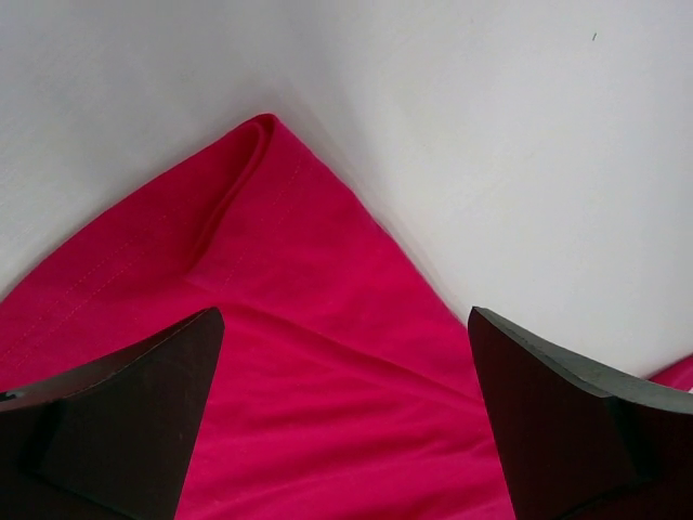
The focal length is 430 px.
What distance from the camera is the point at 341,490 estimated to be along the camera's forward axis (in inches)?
11.30

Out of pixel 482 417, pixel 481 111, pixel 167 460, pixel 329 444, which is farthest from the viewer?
pixel 482 417

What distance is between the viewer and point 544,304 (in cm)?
29.3

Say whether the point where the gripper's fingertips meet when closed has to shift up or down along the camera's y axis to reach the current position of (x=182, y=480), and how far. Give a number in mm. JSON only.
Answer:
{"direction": "down", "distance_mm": 42}

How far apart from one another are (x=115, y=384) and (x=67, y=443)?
0.049ft

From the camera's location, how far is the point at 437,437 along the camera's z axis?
0.303 metres

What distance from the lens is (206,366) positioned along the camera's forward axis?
0.135 metres

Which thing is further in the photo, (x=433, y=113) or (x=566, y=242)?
(x=566, y=242)

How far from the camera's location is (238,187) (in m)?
0.170

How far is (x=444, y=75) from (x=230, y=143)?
0.325ft

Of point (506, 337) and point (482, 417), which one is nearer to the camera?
point (506, 337)

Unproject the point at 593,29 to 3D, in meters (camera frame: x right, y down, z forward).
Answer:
(0.122, -0.118, 0.209)

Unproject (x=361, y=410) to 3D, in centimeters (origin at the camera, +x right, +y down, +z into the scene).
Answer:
(0.7, 8.6, 25.7)

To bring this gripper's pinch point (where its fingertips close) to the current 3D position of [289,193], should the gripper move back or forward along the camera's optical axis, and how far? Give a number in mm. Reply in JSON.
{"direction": "forward", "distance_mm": 29}

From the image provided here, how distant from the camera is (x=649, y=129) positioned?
10.13 inches

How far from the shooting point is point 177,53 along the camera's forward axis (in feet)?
0.481

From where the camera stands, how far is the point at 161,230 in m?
0.168

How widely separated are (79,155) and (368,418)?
20.6cm

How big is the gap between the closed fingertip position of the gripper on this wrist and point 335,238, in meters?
0.056

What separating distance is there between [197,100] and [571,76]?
0.604 feet

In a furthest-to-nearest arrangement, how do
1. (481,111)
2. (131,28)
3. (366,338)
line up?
(366,338), (481,111), (131,28)

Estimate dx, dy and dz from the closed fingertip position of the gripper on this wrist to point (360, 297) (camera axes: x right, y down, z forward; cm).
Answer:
(0.7, -0.2, 6.6)

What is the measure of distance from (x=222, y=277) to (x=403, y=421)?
0.164m

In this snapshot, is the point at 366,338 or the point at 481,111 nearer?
the point at 481,111

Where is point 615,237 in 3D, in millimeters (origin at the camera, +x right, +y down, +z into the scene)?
(185, -20, 292)

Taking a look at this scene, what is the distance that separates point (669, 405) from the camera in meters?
0.068

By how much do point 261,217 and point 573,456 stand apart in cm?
13.8
